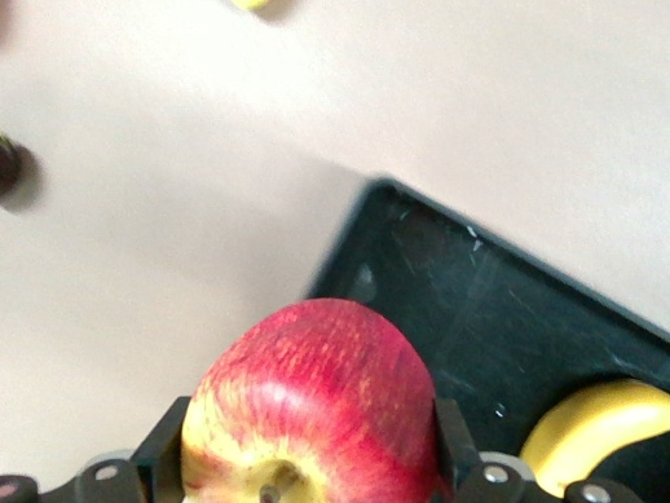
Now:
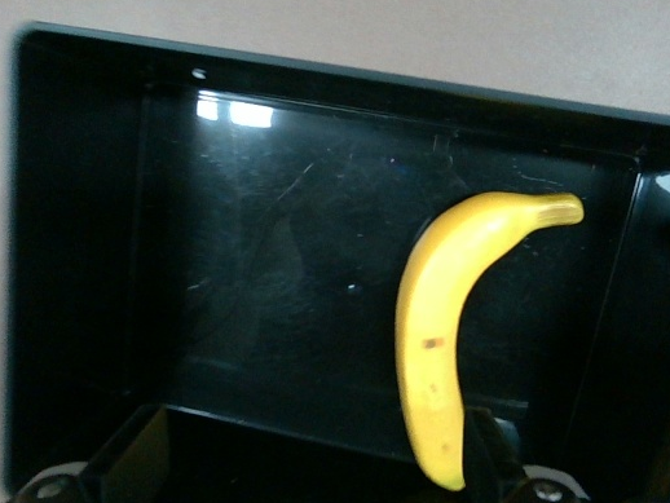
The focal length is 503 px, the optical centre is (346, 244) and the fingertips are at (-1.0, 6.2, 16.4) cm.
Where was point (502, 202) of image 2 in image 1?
[657, 399]
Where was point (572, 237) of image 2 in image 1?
out of view
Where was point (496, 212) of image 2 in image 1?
[651, 407]
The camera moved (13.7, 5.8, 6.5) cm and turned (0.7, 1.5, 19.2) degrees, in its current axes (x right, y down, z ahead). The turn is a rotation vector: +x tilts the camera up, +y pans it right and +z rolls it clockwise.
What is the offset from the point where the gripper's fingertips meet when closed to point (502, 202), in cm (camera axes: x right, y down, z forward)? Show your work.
In image 1: (657, 399)
Lens distortion: small
Corrected for the turn = (657, 399) rotated by (-0.7, -1.5, -19.2) degrees = (674, 296)
Parallax in x = 674 − 502 = 172 px
Pixels from centre = 674 − 346 = 328 px
Depth = (focal length × move right − pixels from centre × move ahead) ÷ parallax = (503 × 13.7 − 328 × 6.5) ÷ 172 = (6891.1 − 2132) ÷ 172 = 4759.1 ÷ 172 = 27.7 cm
Right of the camera = (x − centre x) × depth ÷ focal length = (502 − 346) × 27.7 ÷ 503 = 8.6 cm
Down from the camera = (y − centre y) × depth ÷ focal length = (202 − 244) × 27.7 ÷ 503 = -2.3 cm
Offset = (right, down, depth) − fingertips = (8.6, -2.3, 27.7) − (-1.0, 6.2, 16.4) = (9.6, -8.5, 11.3) cm
Is that point where the fingertips would close? no
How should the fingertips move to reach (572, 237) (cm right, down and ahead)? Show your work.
In image 1: out of view, so can't triangulate
Depth by eye ≈ 29.3 cm
Right of the camera = (x − centre x) × depth ÷ focal length = (572 − 346) × 29.3 ÷ 503 = 13.2 cm
Down from the camera = (y − centre y) × depth ÷ focal length = (237 − 244) × 29.3 ÷ 503 = -0.4 cm
Offset = (right, down, depth) − fingertips = (13.2, -0.4, 29.3) − (-1.0, 6.2, 16.4) = (14.2, -6.6, 12.9) cm
Is that point where the fingertips would close? no
